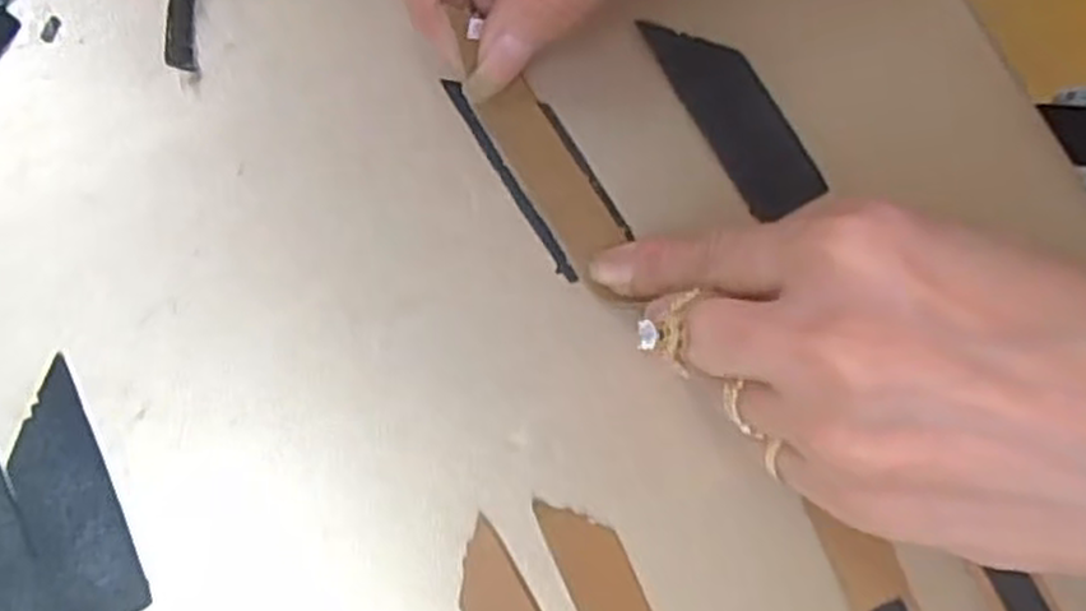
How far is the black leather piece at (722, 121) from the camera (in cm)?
26.8
